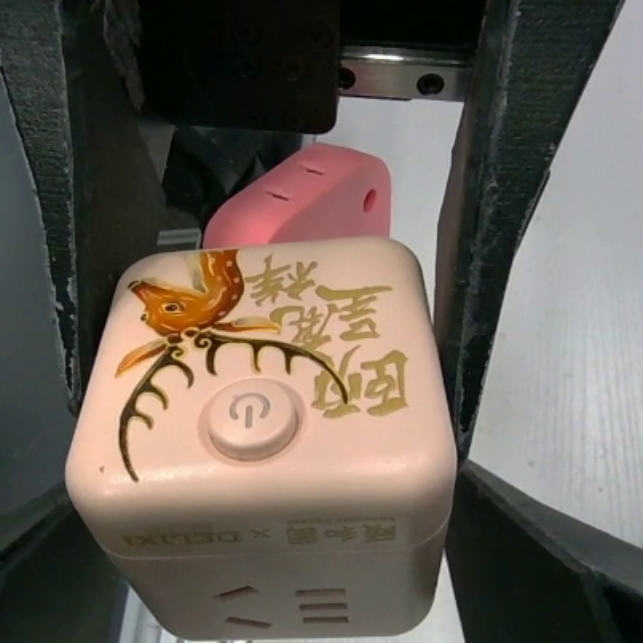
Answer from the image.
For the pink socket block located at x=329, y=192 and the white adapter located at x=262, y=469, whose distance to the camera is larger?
It would be the pink socket block.
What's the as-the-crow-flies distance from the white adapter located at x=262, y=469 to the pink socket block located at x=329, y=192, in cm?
I get 7.9 cm.
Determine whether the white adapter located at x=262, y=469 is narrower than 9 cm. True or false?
True.
